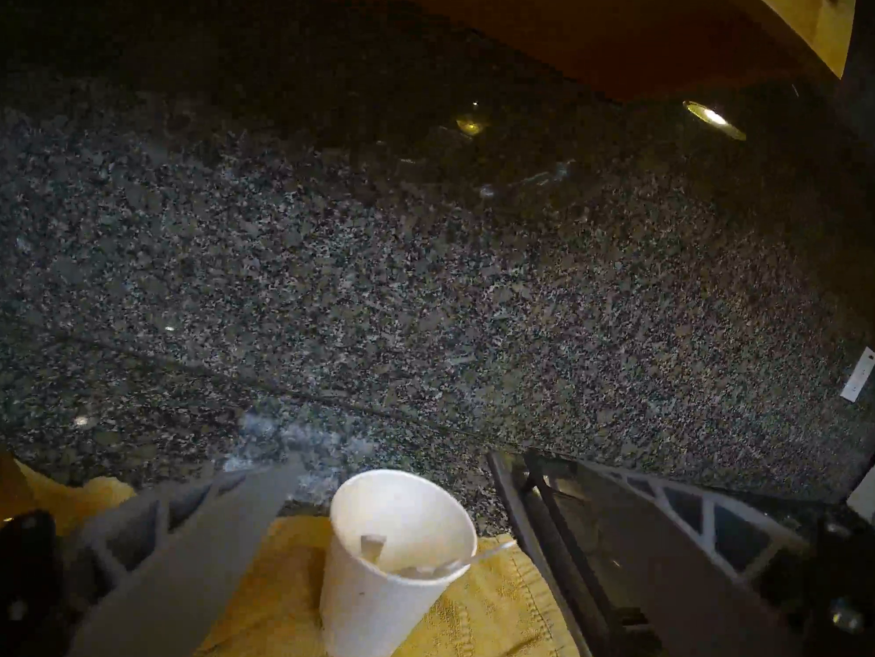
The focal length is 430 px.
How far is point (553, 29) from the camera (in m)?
0.348
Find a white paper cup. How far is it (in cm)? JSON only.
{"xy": [371, 608], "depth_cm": 22.1}
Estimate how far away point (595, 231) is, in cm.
51.4
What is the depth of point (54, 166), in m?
0.377
